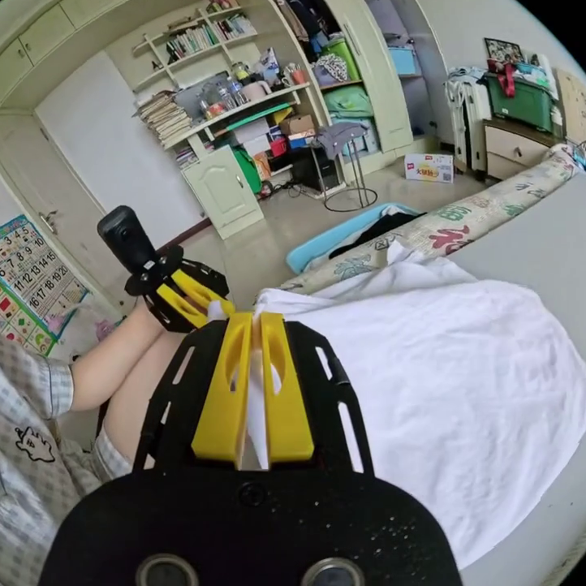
60 in — is the point at x=398, y=248 closer than that to the camera? (Y/N)
Answer: Y.
Where along the depth axis is the point at x=452, y=369, counting from the camera?
Answer: The point at x=452, y=369 sits about 16.4 in away.
how about the point at x=433, y=467, is it farther than 6 in from the camera
(Y/N)
Answer: Y.
what depth is the point at x=428, y=264 at
Answer: Close to 25.5 in.
Tell me how far into the scene the point at x=436, y=447 sits, measured from the camera.
Answer: About 12.6 in.
Find the distance between the point at x=424, y=495 and the camera.
Answer: 10.4 in or so.
distance camera the point at x=421, y=457
Answer: Roughly 12.4 in.
